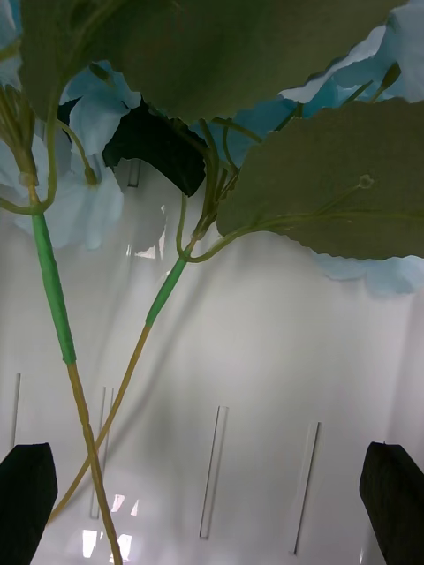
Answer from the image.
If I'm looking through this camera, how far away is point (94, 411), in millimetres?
The camera is separated from point (94, 411) by 183mm.

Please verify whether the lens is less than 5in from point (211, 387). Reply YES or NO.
NO

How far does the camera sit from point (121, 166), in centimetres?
Along the camera's viewing axis, point (121, 166) is 17cm out.

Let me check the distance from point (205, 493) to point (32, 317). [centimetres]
As the crow flies, point (205, 493) to point (32, 317) is 13cm.

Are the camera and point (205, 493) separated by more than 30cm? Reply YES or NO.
NO

